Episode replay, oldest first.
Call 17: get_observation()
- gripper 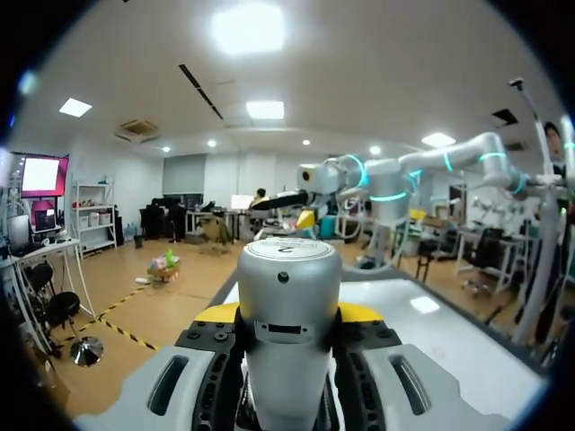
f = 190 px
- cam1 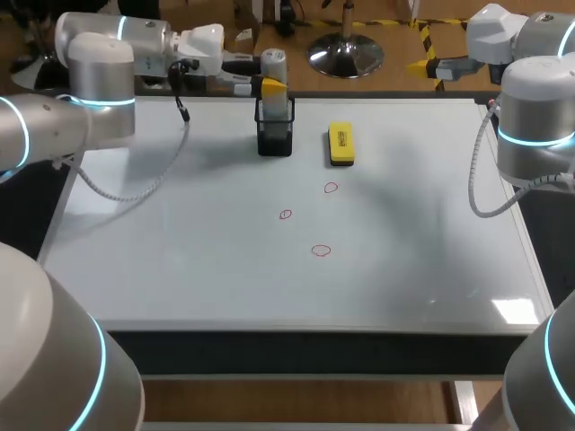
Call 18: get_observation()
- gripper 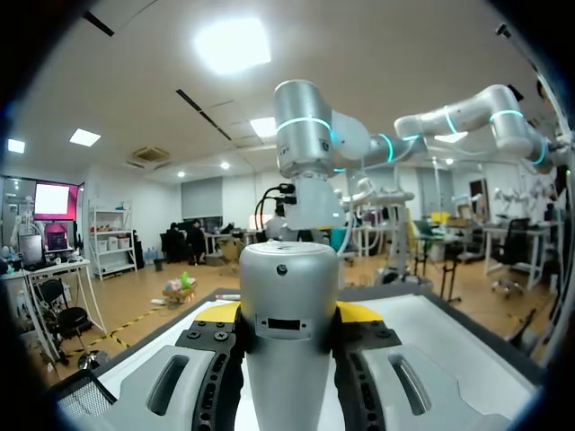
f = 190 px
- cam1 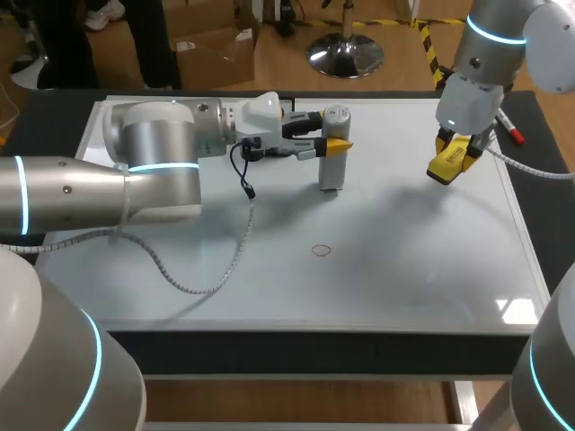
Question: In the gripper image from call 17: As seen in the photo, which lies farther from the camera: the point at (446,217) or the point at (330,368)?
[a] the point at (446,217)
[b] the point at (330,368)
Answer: a

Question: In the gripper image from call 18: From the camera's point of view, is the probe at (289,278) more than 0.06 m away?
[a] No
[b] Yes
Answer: b

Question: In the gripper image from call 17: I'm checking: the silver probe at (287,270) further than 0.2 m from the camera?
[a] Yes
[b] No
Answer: b

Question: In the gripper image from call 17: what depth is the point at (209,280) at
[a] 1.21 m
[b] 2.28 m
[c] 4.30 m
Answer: b

